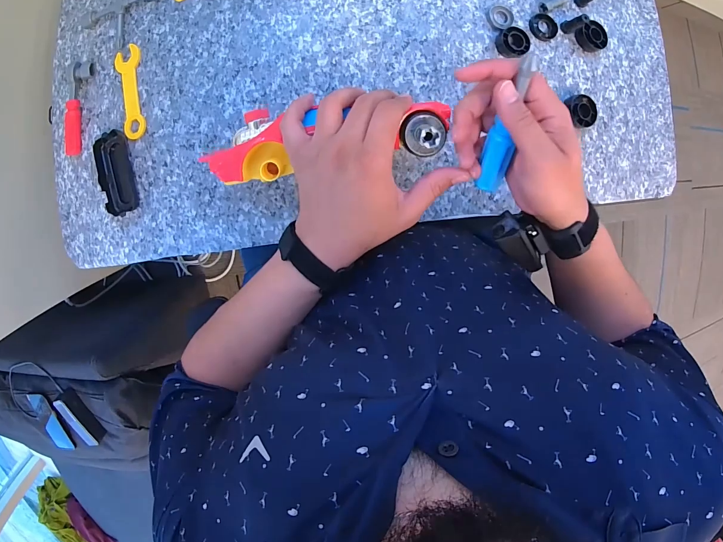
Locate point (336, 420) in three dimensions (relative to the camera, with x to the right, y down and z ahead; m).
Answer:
(-0.017, 0.093, 0.215)

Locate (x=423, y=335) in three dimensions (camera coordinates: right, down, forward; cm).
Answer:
(4.5, 4.8, 26.3)

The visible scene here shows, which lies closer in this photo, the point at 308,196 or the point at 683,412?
the point at 683,412

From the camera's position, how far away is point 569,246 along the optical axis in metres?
0.280

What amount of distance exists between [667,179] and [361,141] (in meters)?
0.534

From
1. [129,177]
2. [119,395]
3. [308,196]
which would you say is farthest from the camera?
[119,395]

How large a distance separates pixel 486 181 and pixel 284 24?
30.9cm

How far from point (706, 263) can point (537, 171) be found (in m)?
1.808

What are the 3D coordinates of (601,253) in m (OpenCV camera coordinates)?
(0.227, -0.012, 0.296)

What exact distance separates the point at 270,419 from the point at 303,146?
0.214 meters

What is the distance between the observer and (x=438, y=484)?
17.8 centimetres

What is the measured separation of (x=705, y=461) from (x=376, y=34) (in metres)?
0.532

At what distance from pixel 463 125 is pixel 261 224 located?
27.2 cm

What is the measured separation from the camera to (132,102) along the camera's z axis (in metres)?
0.376

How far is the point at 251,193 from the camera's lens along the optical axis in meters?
0.427

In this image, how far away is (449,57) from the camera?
1.261ft

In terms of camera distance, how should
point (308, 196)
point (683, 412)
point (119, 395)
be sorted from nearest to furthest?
point (683, 412) → point (308, 196) → point (119, 395)

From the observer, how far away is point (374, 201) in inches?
11.43

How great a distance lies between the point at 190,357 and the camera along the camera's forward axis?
1.149 ft

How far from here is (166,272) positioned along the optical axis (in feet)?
3.813

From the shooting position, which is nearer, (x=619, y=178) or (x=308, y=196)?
(x=308, y=196)

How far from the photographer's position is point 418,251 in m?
0.366
